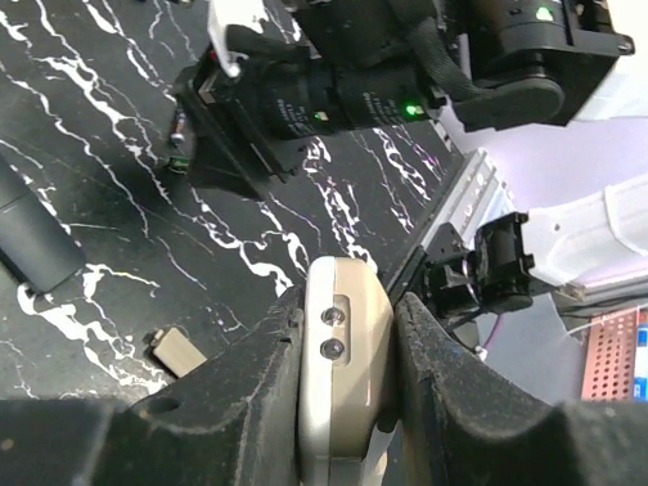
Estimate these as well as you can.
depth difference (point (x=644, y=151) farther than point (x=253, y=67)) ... 14.5 inches.
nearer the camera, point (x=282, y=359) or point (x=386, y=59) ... Point (x=282, y=359).
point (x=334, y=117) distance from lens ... 12.9 inches.
